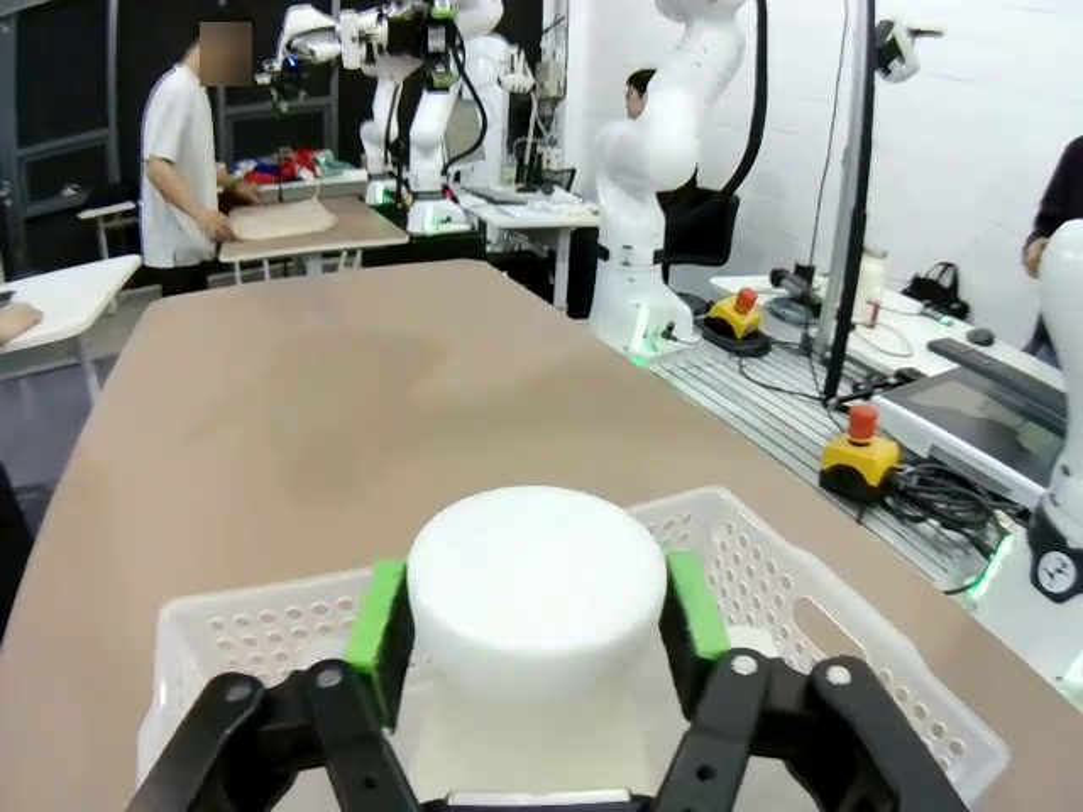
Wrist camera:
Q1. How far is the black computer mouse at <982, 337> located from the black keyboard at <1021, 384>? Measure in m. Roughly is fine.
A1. about 0.32 m

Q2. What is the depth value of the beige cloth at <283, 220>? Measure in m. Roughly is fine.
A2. about 2.07 m

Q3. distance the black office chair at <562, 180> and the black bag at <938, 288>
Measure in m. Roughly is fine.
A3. about 3.12 m

